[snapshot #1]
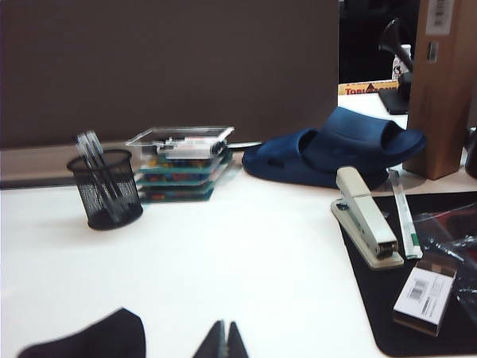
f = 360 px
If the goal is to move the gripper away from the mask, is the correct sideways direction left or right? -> Right
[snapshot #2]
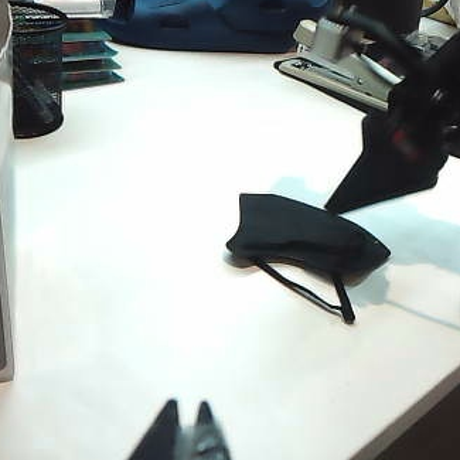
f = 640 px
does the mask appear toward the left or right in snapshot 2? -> Right
